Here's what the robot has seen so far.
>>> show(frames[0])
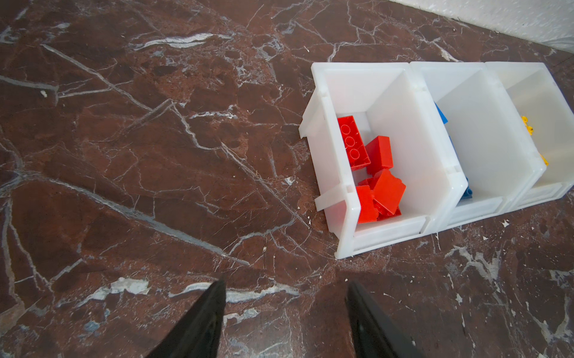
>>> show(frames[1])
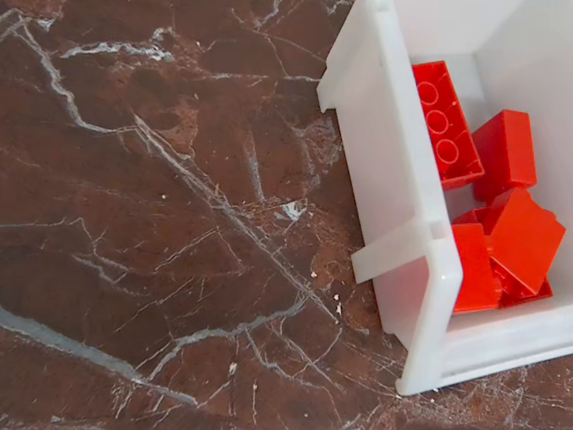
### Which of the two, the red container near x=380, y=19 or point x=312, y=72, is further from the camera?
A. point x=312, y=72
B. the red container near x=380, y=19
A

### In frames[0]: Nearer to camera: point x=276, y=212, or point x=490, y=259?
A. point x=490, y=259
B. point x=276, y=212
B

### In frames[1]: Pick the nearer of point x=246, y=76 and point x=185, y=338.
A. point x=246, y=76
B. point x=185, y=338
B

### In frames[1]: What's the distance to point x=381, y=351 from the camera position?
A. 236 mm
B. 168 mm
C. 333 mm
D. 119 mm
A

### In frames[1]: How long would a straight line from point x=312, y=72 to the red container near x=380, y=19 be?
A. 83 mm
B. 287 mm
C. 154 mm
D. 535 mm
A

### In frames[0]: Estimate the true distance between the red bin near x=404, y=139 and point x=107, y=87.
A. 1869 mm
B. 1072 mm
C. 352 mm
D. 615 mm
C

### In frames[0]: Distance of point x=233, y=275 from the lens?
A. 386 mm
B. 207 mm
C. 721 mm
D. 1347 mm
B

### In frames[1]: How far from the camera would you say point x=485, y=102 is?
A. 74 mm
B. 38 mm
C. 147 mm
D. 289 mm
D

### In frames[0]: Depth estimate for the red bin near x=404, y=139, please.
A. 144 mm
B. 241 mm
B

